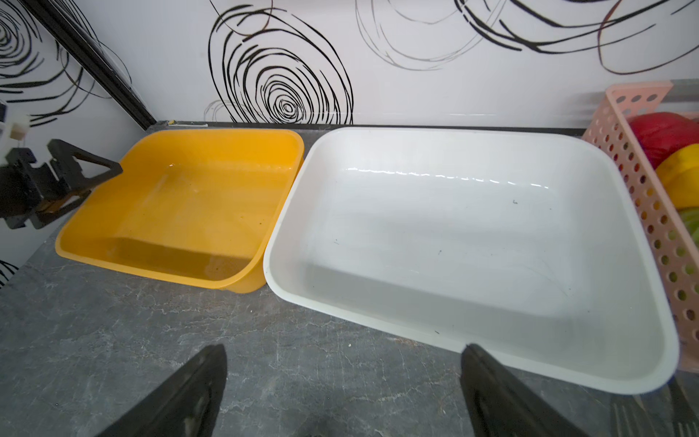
1. With the gripper at the image centre, which of its sides is less likely to bump the pink basket at (630,96), right or left?
left
2. If the hand sits mid-frame, which side of it, left or right, has less room to spare because of the pink basket at (630,96)?
right
